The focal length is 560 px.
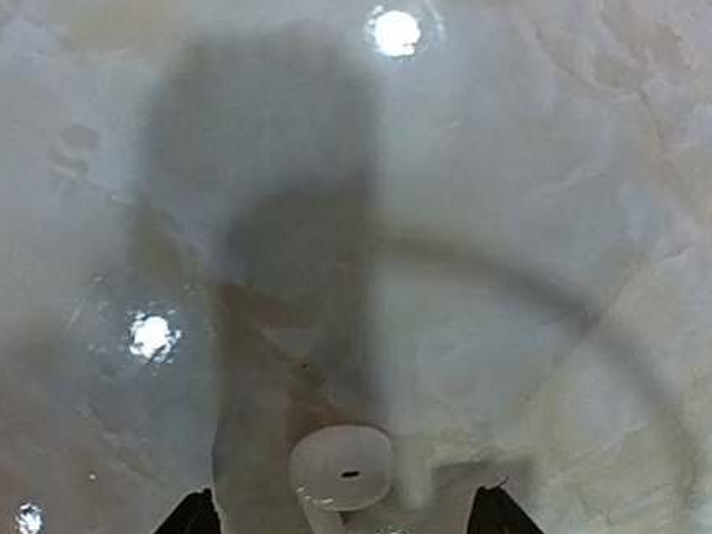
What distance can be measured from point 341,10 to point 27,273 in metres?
0.070

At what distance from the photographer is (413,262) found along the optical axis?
91mm

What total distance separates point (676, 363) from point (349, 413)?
0.066 meters

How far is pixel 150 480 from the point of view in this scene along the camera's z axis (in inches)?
4.00

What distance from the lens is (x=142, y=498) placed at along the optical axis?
103mm

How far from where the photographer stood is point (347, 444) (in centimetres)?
9.9

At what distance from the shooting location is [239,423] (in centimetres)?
9.8

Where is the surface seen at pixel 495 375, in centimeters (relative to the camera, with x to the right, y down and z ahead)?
(2.5, 2.0, 9.8)

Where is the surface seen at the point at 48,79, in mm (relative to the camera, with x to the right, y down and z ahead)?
(-51, -30, 79)

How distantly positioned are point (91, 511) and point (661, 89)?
13.9 centimetres

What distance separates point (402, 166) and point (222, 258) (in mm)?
32

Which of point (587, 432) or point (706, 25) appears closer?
point (706, 25)

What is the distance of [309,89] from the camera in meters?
0.082

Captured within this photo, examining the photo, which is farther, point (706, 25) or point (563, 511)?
point (563, 511)

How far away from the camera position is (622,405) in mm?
102

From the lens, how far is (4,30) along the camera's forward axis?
7.6cm

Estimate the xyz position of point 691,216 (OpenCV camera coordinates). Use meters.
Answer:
(0.063, -0.009, 0.092)

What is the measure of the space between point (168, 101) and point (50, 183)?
25mm

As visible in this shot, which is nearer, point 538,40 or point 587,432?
point 538,40

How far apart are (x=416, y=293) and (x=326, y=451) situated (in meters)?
0.033

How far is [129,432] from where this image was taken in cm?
9.8
